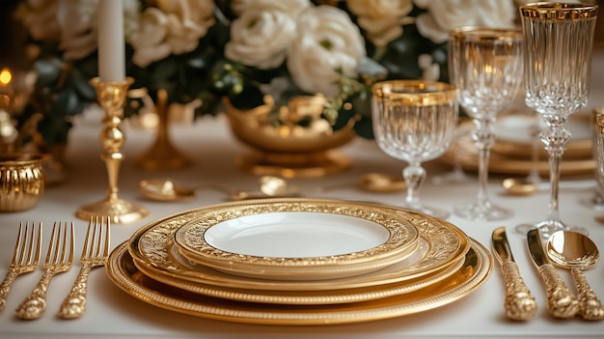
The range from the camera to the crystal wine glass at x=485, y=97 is 1.33 m.
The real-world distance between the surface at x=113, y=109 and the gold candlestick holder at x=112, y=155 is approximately 0.05 m.
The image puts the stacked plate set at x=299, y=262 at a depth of 1.03 m.
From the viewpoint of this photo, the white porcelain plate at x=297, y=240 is 1.14 m away.
